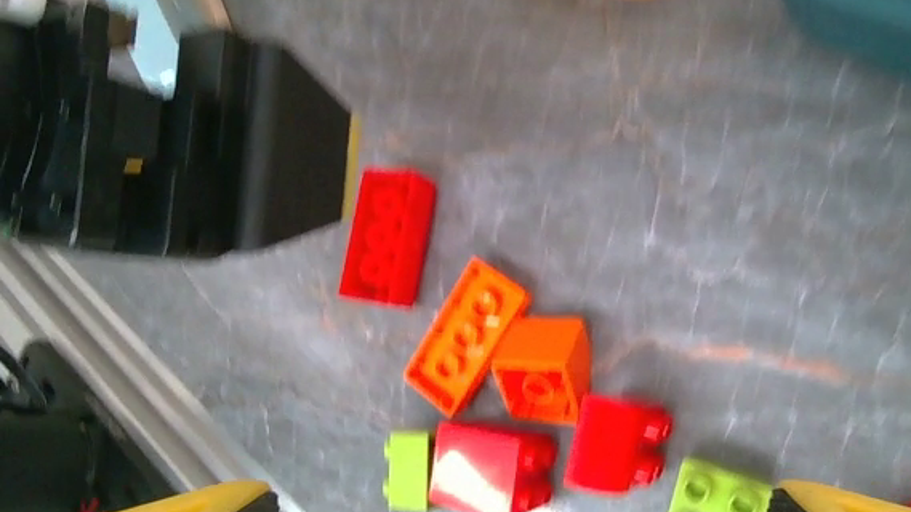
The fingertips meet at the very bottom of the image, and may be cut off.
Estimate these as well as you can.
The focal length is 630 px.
How far left or right, up or down, and forward or back must the fingertips move to reach the green brick located at x=718, y=509? I need it in centimetres. -> Right by 7 cm, down by 10 cm, forward by 9 cm.
How far left/right must the TCP travel to sit in line with the red brick located at x=492, y=469? I need it in centimetres. -> Left by 1 cm.
How far ahead of the fingertips, in the direction they point, is the red brick located at x=492, y=469? I need it in centimetres. -> About 12 cm.
